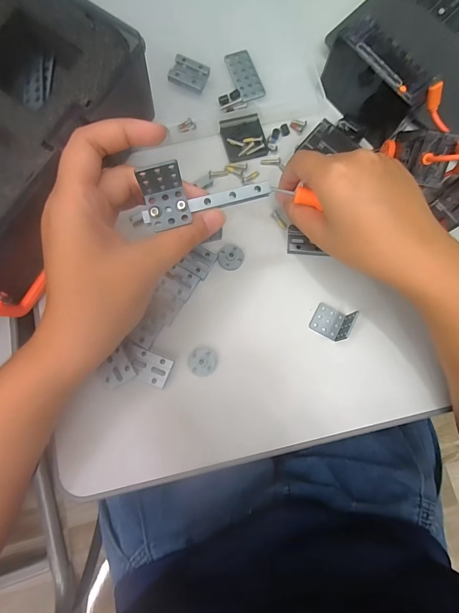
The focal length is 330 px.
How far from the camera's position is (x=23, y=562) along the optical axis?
31.19 inches

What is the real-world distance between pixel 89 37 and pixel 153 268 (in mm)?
172

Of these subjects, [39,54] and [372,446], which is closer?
[39,54]

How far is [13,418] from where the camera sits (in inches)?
7.73

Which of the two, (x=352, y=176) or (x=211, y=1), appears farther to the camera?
(x=211, y=1)

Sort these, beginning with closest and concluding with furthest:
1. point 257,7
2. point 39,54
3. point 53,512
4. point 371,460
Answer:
point 39,54 < point 257,7 < point 371,460 < point 53,512

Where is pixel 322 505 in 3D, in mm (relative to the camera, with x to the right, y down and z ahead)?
(103, 222, 369)

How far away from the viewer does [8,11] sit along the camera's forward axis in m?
0.22

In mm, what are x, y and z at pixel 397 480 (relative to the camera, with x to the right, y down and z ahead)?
(199, 206, 394)

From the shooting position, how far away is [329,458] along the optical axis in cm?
40.4

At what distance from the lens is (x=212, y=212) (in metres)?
0.20

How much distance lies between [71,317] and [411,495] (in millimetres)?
428

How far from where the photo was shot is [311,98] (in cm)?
31.5

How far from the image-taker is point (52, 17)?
0.732ft

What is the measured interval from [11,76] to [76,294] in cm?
20.2

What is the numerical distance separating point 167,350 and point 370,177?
0.19 meters

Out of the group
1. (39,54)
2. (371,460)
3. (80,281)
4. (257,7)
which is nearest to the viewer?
(80,281)

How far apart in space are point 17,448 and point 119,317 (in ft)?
0.35

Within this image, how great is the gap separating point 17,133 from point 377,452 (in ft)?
1.53

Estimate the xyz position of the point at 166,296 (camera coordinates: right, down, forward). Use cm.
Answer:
(-5.1, -0.8, 26.9)

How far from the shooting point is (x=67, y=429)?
0.822 ft

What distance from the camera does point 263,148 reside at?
301 mm

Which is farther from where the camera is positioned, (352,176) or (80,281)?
(352,176)
